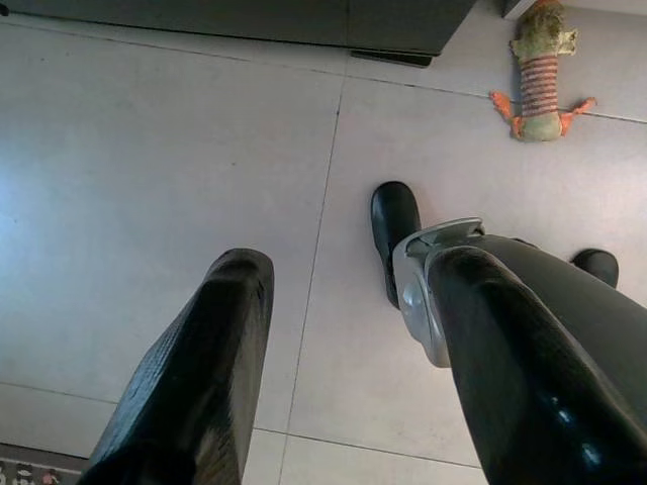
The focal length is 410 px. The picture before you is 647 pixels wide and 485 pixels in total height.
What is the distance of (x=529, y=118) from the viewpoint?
568mm

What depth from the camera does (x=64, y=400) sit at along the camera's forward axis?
0.69 meters

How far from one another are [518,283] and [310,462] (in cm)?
70.4

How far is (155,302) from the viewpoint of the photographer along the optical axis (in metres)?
0.66

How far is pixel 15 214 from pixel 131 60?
306mm

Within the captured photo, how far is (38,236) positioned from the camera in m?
0.65

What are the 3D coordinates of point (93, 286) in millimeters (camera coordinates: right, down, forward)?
(-376, 72, 659)

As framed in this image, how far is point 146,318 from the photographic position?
664 mm

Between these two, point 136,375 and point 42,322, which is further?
point 42,322

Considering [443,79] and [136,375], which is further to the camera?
[443,79]

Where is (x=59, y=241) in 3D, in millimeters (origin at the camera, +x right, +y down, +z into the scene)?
(-425, 0, 649)

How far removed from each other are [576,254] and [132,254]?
680 mm

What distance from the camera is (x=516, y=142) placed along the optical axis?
23.25 inches

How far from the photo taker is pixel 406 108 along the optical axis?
0.59 meters

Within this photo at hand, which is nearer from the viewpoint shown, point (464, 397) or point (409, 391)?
point (464, 397)

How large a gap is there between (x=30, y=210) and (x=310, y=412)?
0.55 m

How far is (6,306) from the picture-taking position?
0.67 meters

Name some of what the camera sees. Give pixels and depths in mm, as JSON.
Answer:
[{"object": "pale tiled floor", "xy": [152, 162], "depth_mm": 622}]
